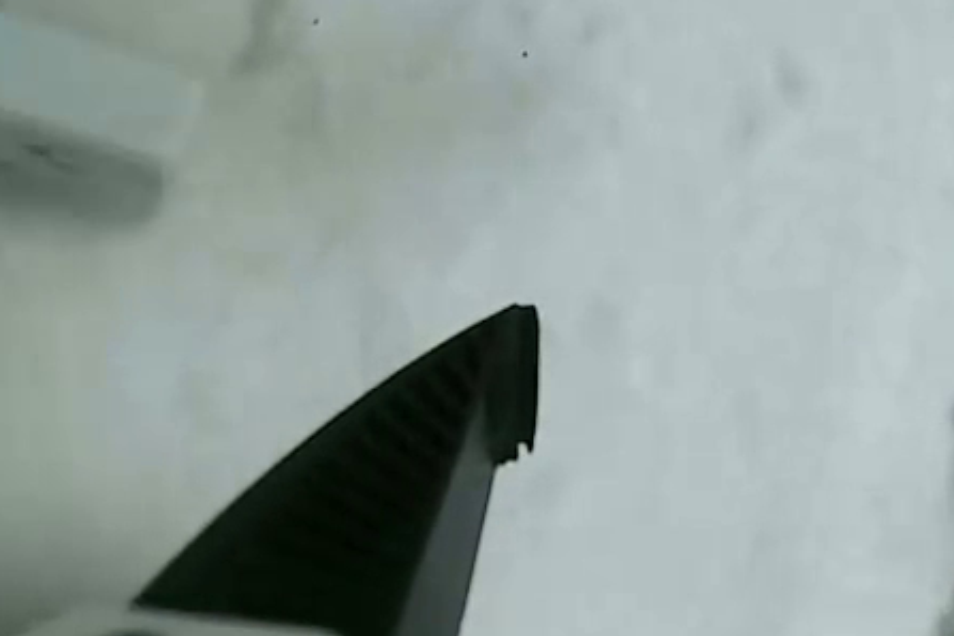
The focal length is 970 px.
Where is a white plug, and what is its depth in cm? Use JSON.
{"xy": [45, 101], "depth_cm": 20.3}
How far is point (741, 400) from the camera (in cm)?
21.9
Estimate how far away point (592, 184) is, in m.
0.217
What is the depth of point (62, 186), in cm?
20.4
